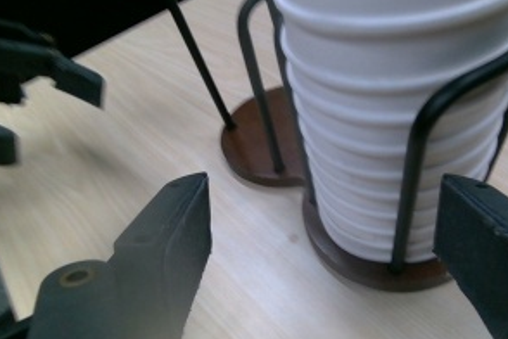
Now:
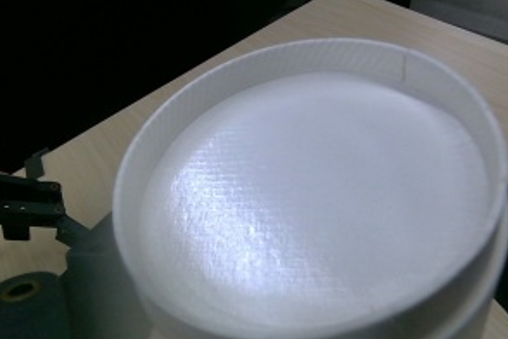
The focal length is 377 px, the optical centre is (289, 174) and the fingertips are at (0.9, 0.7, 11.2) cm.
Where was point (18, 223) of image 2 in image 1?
[7, 68]
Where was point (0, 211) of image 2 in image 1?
out of view
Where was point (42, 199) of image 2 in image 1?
[33, 41]
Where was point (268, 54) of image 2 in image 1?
out of view
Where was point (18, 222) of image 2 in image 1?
[7, 65]
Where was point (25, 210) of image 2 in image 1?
[14, 47]
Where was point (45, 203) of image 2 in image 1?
[37, 44]
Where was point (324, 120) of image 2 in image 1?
out of view
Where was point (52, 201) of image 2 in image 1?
[45, 45]
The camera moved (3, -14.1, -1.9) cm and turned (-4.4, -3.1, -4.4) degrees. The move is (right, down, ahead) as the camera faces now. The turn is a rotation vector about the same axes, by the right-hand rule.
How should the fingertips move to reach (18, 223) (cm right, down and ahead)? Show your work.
In image 1: (7, 68)
Lens distortion: small
Without the rotation = (7, 68) rotated by (4.4, 3.1, 4.4) degrees = (40, 20)
Shift in y = 20 - 223 = -203 px
Pixels from centre = 20 - 174 = -154 px
Depth = (focal length · move down - pixels from centre · move ahead) / shift = (377 · (-14.1) - (-154) · (-1.9)) / (-203) = (-5315.7 - 292.6) / (-203) = -5608.3 / (-203) = 27.6 cm
Right of the camera ≈ -20.1 cm
Down from the camera ≈ 3.7 cm
From the fingertips = (right, down, depth) - fingertips = (-20.1, 3.7, 27.6) - (0.9, 0.7, 11.2) = (-21.0, 3.0, 16.4) cm
If I closed now, would that point be between the fingertips? no
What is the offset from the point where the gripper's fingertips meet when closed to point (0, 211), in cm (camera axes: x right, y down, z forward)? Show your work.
In image 1: out of view, so can't triangulate
Depth ≈ 26.1 cm
Right of the camera ≈ -20.2 cm
Down from the camera ≈ 2.7 cm
From the fingertips = (right, down, depth) - fingertips = (-20.2, 2.7, 26.1) - (0.9, 0.7, 11.2) = (-21.1, 2.0, 14.9) cm
If I closed now, would that point be between the fingertips? no
